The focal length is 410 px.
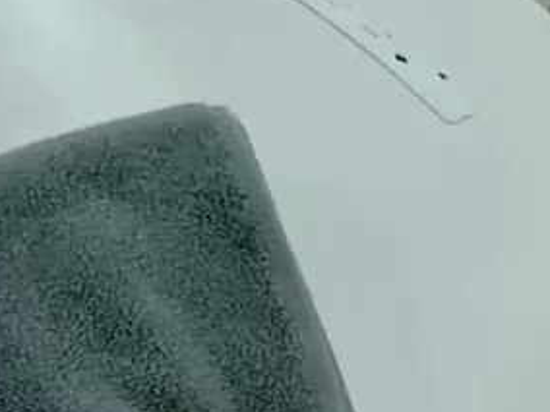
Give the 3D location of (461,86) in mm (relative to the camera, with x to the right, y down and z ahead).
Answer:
(140, -90, 273)

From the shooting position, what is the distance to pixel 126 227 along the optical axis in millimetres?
132

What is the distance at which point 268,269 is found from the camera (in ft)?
0.43

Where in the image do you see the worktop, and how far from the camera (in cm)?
(351, 144), 20.4 cm

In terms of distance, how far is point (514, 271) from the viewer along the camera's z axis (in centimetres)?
18.7

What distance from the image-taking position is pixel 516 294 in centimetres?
17.9

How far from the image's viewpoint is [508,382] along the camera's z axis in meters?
0.15

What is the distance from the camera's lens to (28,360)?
9.8 cm

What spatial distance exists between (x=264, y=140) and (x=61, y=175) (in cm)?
9.3

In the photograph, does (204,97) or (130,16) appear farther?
(130,16)

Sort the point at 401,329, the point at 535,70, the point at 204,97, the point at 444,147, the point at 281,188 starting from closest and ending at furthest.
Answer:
the point at 401,329 < the point at 281,188 < the point at 204,97 < the point at 444,147 < the point at 535,70

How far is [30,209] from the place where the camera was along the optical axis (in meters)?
0.13

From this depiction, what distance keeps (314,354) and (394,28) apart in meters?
0.27

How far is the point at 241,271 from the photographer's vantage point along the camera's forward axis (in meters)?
0.13

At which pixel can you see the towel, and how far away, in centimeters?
[20,337], 10.2 centimeters

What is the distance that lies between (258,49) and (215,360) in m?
0.18

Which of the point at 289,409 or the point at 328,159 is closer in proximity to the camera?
the point at 289,409

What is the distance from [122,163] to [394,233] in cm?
11.8

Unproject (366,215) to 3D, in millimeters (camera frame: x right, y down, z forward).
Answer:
(41, 4, 180)
